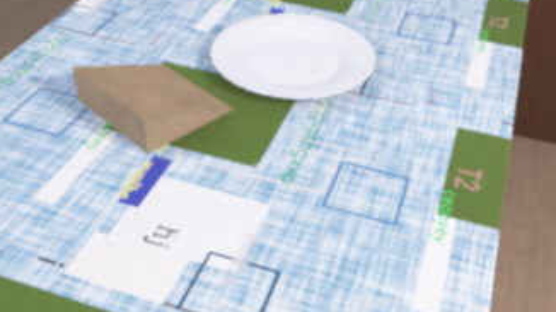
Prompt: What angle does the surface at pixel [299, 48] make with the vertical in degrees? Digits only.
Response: 90

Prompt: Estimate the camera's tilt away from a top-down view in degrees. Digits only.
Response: 51

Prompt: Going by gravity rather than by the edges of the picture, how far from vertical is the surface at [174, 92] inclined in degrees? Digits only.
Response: 70

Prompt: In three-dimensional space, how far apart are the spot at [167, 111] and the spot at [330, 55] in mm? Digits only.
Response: 247

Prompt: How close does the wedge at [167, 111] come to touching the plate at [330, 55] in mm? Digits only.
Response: 25

